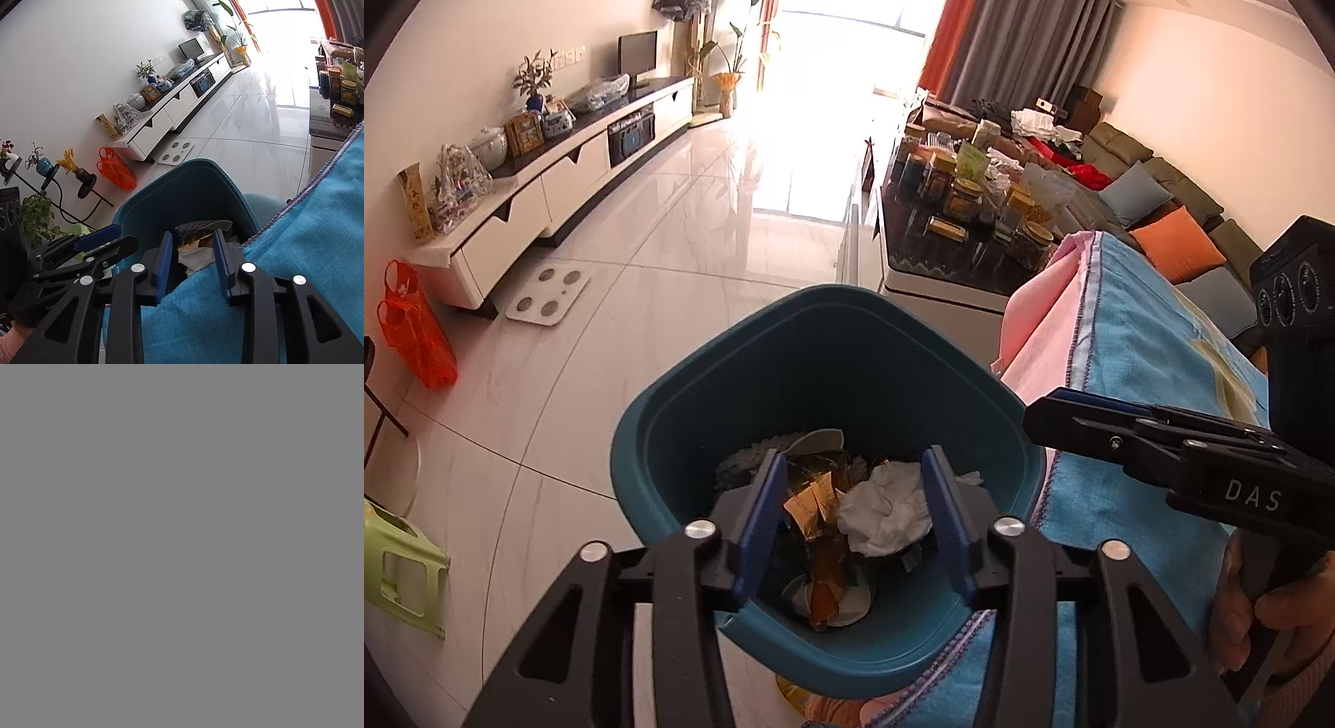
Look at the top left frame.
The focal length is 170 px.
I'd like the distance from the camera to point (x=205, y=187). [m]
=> 0.26
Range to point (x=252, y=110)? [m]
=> 1.44
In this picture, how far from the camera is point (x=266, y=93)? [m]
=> 1.55
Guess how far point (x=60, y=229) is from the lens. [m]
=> 1.30
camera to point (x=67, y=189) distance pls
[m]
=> 1.34
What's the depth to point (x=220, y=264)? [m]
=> 0.09
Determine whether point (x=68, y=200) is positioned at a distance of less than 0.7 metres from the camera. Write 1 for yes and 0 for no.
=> 0
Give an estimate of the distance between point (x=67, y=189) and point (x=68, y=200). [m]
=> 0.10
